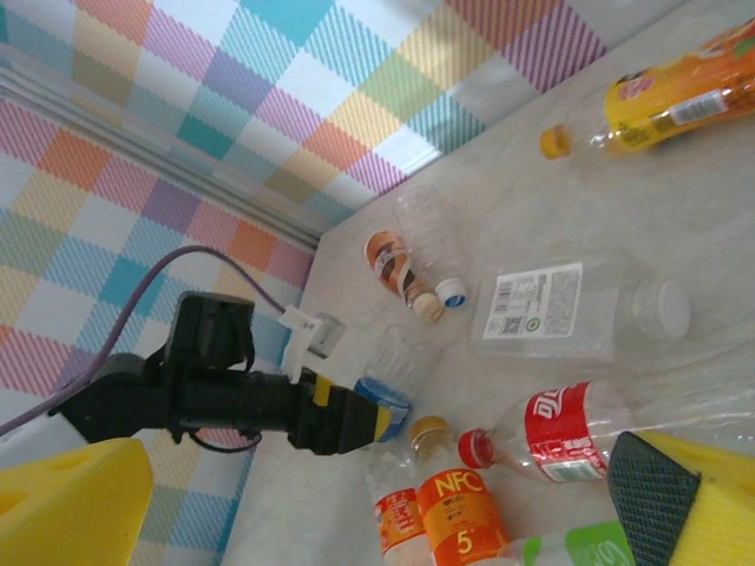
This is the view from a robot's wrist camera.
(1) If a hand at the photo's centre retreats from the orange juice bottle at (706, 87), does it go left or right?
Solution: left
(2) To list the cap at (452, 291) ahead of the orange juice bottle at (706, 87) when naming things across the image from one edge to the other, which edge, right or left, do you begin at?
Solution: left
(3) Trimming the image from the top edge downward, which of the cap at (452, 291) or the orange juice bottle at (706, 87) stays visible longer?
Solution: the cap
